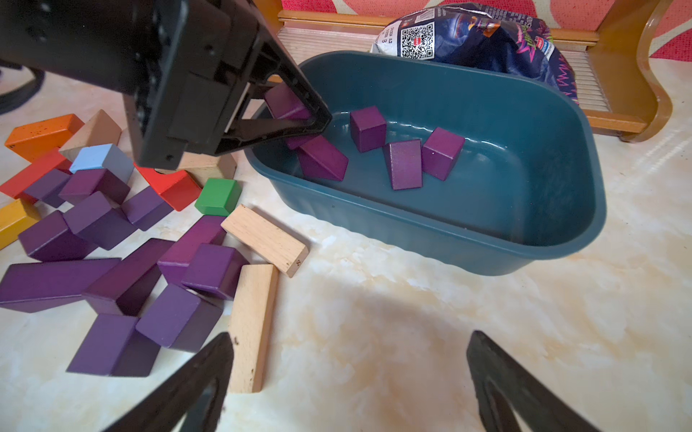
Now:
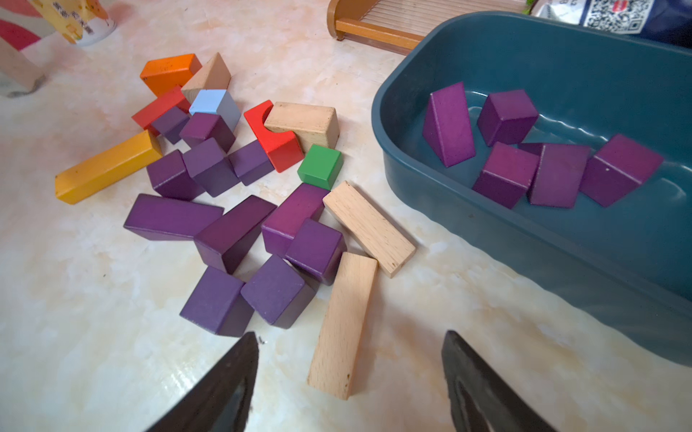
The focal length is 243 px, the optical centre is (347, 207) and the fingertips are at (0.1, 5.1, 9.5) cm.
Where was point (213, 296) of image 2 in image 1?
[105, 340]
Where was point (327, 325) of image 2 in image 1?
[230, 333]
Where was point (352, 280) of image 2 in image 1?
[251, 288]
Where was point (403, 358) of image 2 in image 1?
[306, 342]
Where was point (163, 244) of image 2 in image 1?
[49, 313]
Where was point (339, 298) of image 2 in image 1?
[240, 307]
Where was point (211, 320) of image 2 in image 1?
[103, 364]
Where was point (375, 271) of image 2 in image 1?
[272, 274]
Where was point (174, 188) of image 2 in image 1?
[57, 250]
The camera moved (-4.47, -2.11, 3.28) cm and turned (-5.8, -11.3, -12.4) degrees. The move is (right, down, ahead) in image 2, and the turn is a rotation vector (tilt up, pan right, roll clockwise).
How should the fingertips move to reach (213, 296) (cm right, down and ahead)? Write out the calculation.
Match in image 1: (105, 340)
Lens distortion: small
Corrected for the turn = (105, 340) rotated by (5.8, 11.3, 12.4) degrees = (176, 253)
Parallax in y = 253 − 296 = -43 px
Pixels from centre = 253 − 207 = 46 px
Depth = (focal length × move down − pixels from centre × move ahead) / parallax = (243 × (-2.11) − 46 × 3.28) / (-43) = (-512.73 − 150.88) / (-43) = -663.61 / (-43) = 15.4 cm
Right of the camera ≈ -8.5 cm
Down from the camera ≈ 5.3 cm
Offset = (right, down, depth) − fingertips = (-8.5, 5.3, 15.4) − (0.1, 5.1, 9.5) = (-8.6, 0.2, 5.9) cm
Is that point where the fingertips would close? no
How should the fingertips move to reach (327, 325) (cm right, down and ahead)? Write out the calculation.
Match in image 1: (230, 333)
Lens distortion: small
Corrected for the turn = (230, 333) rotated by (5.8, 11.3, 12.4) degrees = (269, 276)
Parallax in x = 269 − 327 = -58 px
Pixels from centre = 269 − 347 = -78 px
Depth = (focal length × move right − pixels from centre × move ahead) / parallax = (243 × (-4.47) − (-78) × 3.28) / (-58) = (-1086.21 − (-255.84)) / (-58) = -830.37 / (-58) = 14.3 cm
Right of the camera ≈ -1.2 cm
Down from the camera ≈ 6.6 cm
Offset = (right, down, depth) − fingertips = (-1.2, 6.6, 14.3) − (0.1, 5.1, 9.5) = (-1.3, 1.5, 4.8) cm
Is that point where the fingertips would close? no
